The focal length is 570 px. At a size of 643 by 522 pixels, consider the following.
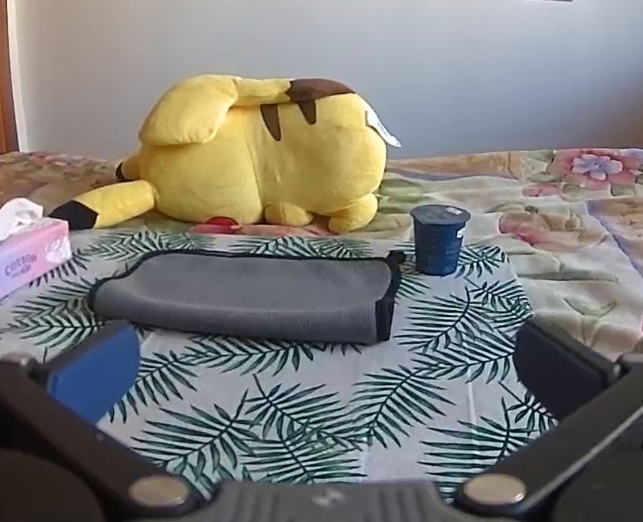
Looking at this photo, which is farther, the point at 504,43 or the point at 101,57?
the point at 101,57

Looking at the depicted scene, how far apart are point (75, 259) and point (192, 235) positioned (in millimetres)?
150

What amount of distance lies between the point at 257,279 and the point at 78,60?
1.54 m

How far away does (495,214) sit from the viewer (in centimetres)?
79.7

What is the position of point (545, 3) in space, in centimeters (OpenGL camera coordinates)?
(66.8, 74.7, -147.2)

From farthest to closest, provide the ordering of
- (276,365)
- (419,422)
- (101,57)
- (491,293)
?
(101,57), (491,293), (276,365), (419,422)

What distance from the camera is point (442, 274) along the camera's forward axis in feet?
1.96

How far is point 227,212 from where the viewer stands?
0.78 meters

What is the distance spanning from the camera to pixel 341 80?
5.419 feet

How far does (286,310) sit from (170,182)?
0.36m

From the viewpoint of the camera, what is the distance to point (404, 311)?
0.52 m

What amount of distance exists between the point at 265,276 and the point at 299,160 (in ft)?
0.81

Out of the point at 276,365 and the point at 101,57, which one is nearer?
the point at 276,365

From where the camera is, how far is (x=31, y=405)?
0.249ft

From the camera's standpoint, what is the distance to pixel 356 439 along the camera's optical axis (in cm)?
36.1

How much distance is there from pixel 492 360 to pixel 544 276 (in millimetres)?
227

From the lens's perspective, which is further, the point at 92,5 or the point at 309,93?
the point at 92,5

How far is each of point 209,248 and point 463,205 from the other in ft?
1.33

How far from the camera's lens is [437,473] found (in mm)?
329

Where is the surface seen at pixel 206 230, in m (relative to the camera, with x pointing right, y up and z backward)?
(-0.155, 0.040, -0.763)

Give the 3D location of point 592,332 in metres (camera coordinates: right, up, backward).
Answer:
(0.258, -0.074, -0.503)

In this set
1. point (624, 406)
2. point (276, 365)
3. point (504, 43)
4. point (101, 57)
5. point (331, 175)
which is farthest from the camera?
point (101, 57)

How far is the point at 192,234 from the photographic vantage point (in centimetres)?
71.3
